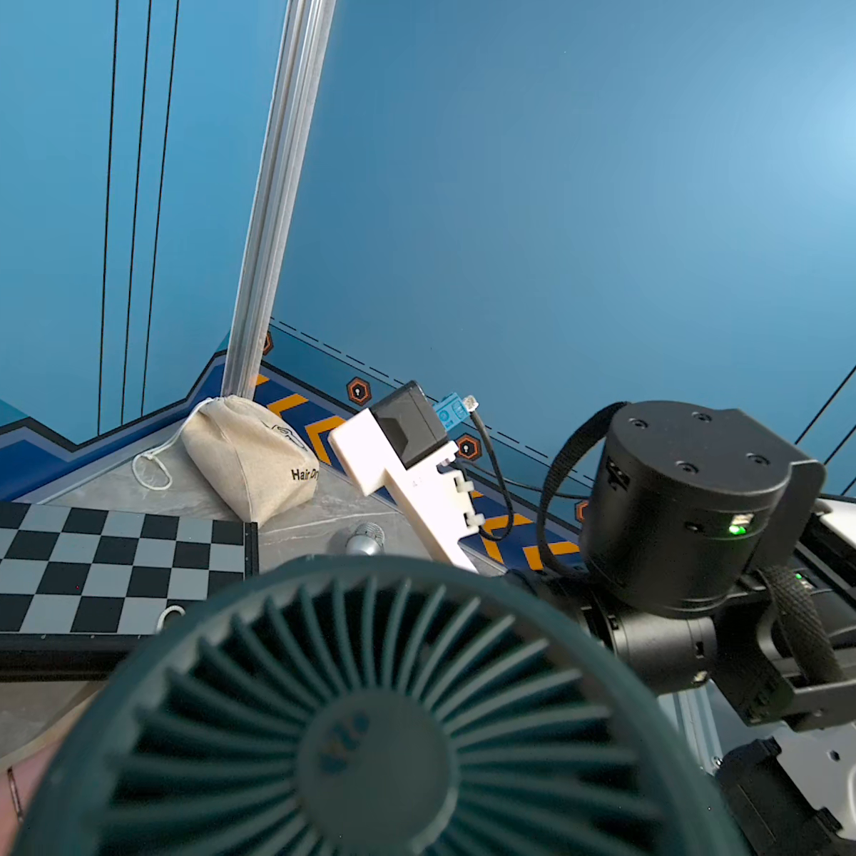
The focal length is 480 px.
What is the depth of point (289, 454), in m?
0.64
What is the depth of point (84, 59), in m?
0.43
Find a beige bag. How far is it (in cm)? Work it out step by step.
Pixel: (253, 459)
Edges: (175, 436), (316, 483)
Apparent span = √((316 - 175)² + (483 - 436)²) = 149 px
True span ≈ 20.6 cm
Depth = focal length × true span / apparent span = 480 × 20.6 / 149 = 66.4 cm
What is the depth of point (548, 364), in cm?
66.5
